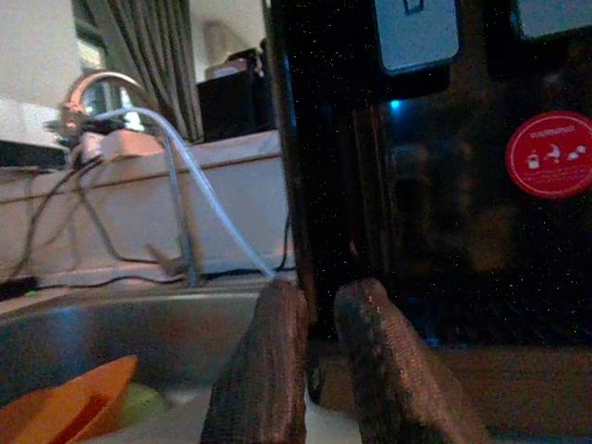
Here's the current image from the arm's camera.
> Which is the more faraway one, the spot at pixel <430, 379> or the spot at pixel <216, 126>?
spot at pixel <216, 126>
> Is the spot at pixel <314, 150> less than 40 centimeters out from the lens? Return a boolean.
true
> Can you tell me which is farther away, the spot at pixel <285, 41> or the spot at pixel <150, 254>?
spot at pixel <150, 254>
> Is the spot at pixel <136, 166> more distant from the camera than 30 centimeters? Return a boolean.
true
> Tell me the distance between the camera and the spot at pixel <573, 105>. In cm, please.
19.4
